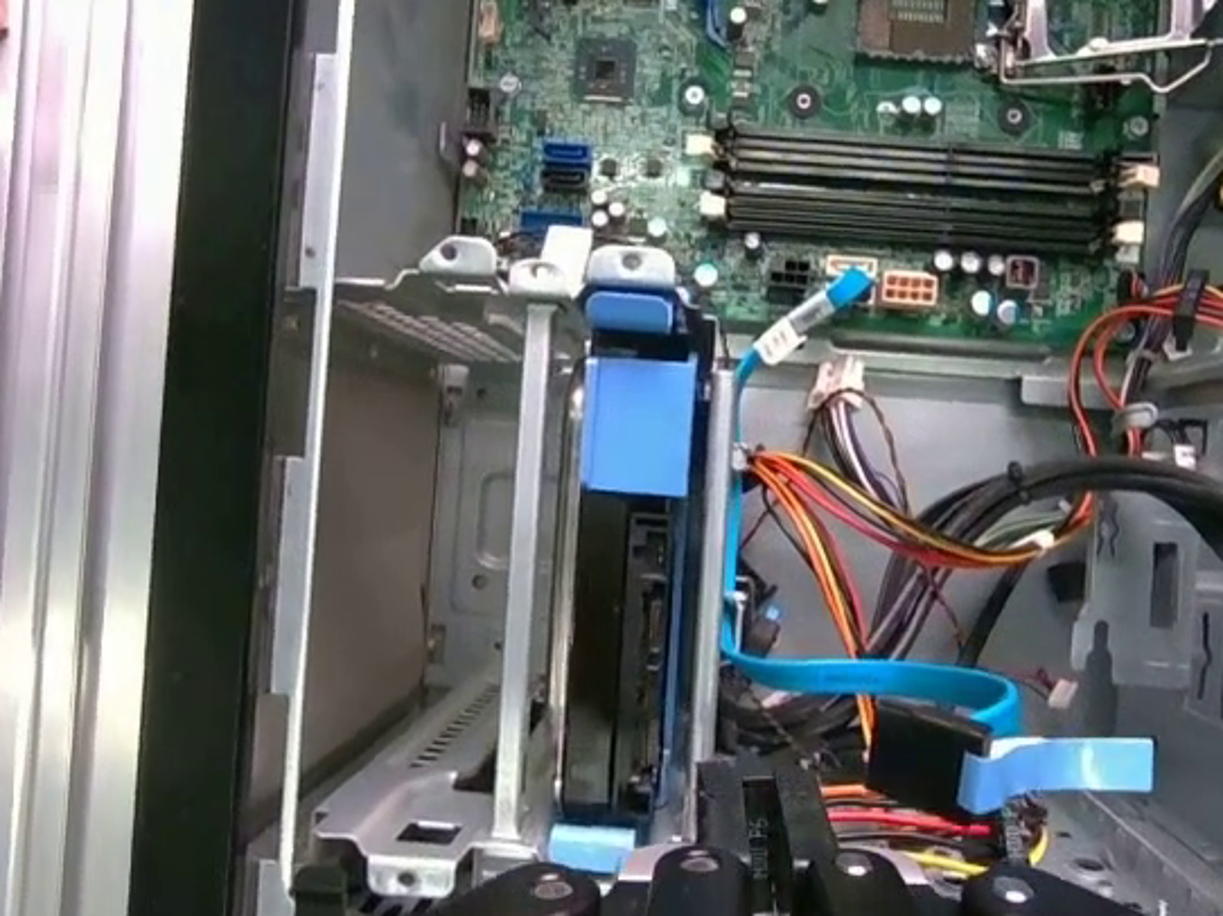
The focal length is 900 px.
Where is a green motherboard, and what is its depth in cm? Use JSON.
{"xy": [797, 75], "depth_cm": 32.0}
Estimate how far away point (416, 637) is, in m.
0.308
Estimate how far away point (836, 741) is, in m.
0.266
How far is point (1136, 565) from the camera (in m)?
0.275
